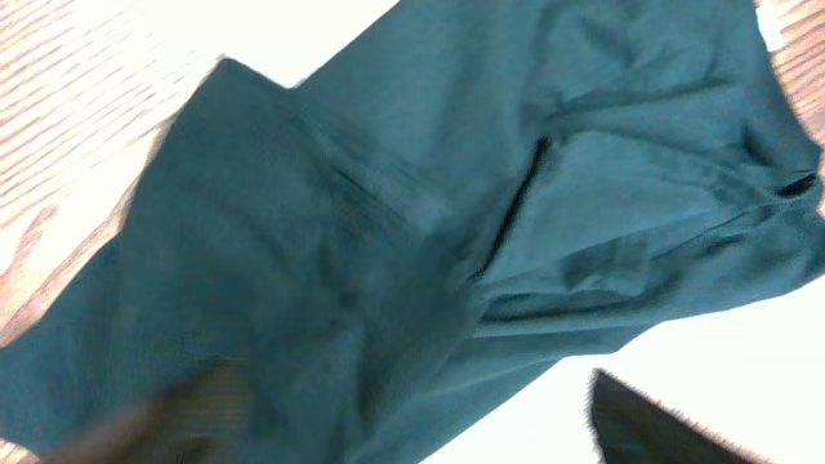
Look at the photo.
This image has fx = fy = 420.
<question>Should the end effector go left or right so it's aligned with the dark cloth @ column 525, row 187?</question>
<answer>For the dark cloth @ column 525, row 187, it's right.</answer>
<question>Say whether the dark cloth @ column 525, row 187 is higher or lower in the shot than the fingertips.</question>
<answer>The dark cloth @ column 525, row 187 is higher in the shot.</answer>
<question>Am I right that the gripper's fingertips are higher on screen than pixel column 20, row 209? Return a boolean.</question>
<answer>False.</answer>
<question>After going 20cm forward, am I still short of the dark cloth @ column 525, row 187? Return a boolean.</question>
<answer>False</answer>
